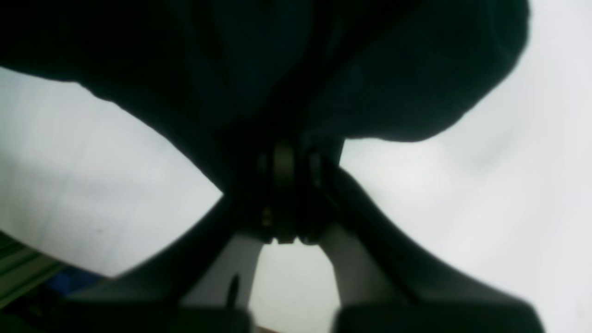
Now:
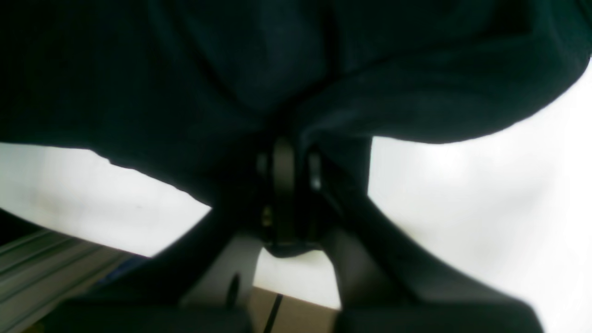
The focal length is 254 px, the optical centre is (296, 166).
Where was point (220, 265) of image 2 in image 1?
on the gripper
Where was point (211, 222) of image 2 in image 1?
on the gripper
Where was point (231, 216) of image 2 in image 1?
on the gripper
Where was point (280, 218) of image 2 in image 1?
on the gripper
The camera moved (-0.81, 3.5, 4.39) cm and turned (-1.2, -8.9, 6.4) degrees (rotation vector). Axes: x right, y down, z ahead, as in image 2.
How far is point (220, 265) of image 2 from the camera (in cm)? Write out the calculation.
In image 1: it moves with the camera, so can't triangulate
Estimated depth: about 6.0 cm
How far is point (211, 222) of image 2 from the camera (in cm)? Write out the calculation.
In image 1: it moves with the camera, so can't triangulate
Estimated depth: about 7.0 cm
